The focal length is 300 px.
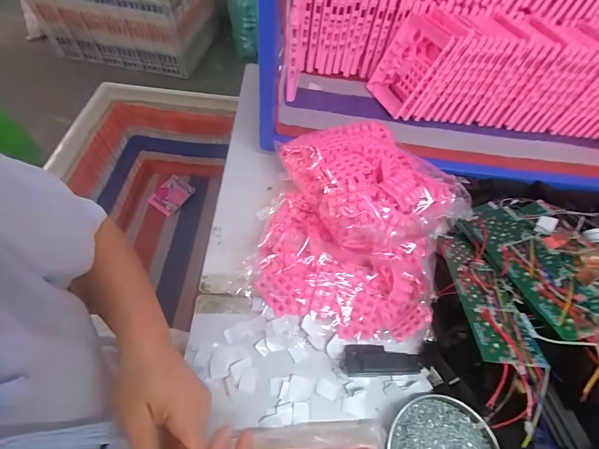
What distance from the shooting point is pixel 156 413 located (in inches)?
9.51

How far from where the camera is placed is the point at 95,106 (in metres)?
1.096

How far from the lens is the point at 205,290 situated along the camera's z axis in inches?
17.16

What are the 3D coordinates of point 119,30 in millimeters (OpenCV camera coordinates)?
(-947, -1024, 1580)

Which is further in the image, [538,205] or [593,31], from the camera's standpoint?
[593,31]

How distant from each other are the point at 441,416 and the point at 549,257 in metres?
0.261

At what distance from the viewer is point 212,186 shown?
4.372ft

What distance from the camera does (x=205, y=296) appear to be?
44.0 cm

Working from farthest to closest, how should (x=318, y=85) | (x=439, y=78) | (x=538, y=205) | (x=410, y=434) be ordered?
1. (x=318, y=85)
2. (x=439, y=78)
3. (x=538, y=205)
4. (x=410, y=434)

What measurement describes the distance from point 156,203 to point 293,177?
0.984 metres

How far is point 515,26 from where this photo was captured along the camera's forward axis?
60.9 cm

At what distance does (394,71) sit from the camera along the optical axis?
0.645 meters

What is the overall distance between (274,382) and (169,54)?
1.828 meters

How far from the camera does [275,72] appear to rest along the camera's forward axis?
498mm

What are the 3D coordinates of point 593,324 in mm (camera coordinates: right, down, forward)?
(337, 115, 344)

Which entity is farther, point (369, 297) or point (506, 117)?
point (506, 117)

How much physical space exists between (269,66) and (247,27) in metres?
1.586

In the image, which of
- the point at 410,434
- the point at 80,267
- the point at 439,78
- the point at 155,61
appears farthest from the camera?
the point at 155,61

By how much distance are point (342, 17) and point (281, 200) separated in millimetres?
429

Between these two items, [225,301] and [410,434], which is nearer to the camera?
[410,434]

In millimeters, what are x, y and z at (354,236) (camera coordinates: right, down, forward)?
(71, 15, 386)

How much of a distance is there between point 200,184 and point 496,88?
3.591 feet

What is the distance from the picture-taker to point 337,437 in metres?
0.346
